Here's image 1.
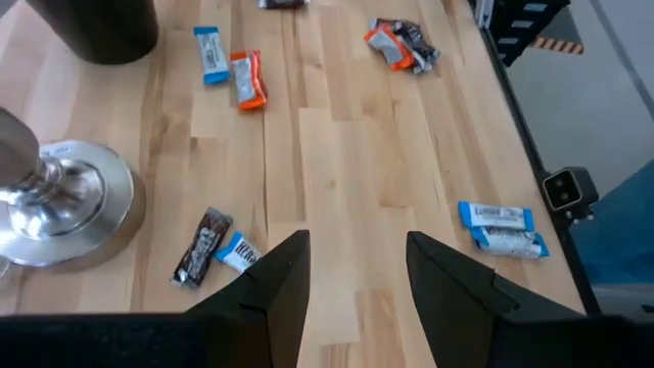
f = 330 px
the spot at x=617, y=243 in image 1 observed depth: 82.2 centimetres.
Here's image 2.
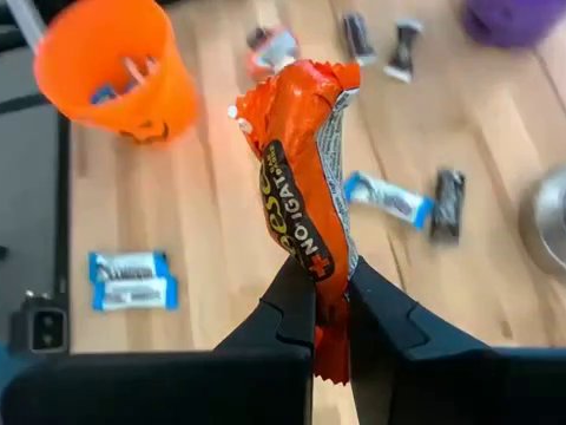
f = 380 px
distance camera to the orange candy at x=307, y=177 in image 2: 9.1 centimetres.
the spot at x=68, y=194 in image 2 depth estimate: 48.8 centimetres.
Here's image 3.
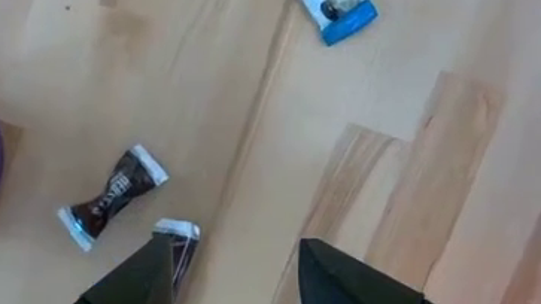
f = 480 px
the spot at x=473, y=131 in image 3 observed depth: 31.8 centimetres.
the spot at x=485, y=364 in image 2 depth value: 3.6 centimetres.
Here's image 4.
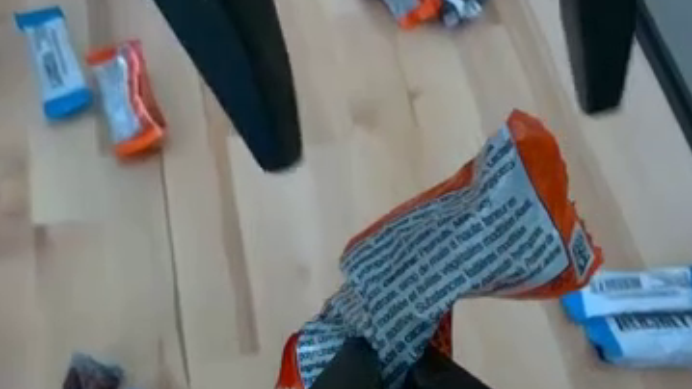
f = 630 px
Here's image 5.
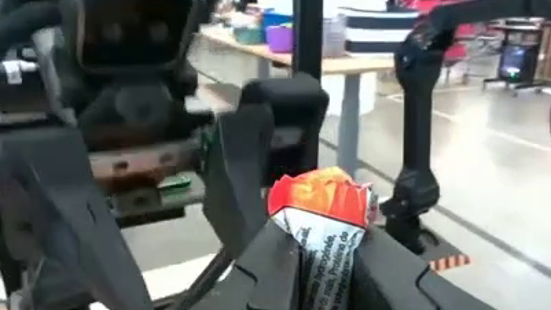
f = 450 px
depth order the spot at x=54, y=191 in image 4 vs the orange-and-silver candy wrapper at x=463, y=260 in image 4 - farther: The spot at x=54, y=191 in image 4.
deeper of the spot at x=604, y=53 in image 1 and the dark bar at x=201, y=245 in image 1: The spot at x=604, y=53 in image 1.
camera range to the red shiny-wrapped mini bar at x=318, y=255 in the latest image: 8.7 centimetres.
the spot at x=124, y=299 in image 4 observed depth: 37.5 centimetres.
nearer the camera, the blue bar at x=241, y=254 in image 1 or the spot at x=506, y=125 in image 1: The blue bar at x=241, y=254 in image 1.
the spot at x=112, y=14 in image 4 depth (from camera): 47.9 centimetres.
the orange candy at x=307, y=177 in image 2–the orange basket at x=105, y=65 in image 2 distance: 47.0 centimetres.
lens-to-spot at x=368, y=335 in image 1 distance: 33.6 centimetres.
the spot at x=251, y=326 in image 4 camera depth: 37.1 centimetres.
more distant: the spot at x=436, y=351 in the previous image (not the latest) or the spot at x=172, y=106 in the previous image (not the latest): The spot at x=172, y=106 in the previous image (not the latest).
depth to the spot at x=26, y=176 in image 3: 30.8 centimetres.
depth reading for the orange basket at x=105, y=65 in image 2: 47.0 centimetres.
